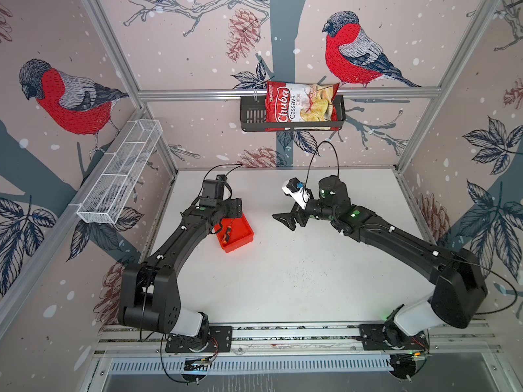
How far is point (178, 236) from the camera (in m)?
0.53
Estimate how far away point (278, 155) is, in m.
1.23
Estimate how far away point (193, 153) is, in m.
1.20
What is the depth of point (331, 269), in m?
0.89
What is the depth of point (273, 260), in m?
0.92
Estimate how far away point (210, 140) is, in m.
1.15
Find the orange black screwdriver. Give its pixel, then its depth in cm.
(226, 239), 95.4 cm
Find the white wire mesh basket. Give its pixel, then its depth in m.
(125, 166), 0.815 m
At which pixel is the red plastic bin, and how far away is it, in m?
(240, 236), 0.945 m
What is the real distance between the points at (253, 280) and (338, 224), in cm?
44.1
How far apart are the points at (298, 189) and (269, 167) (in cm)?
64.0
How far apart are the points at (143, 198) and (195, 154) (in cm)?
33.4
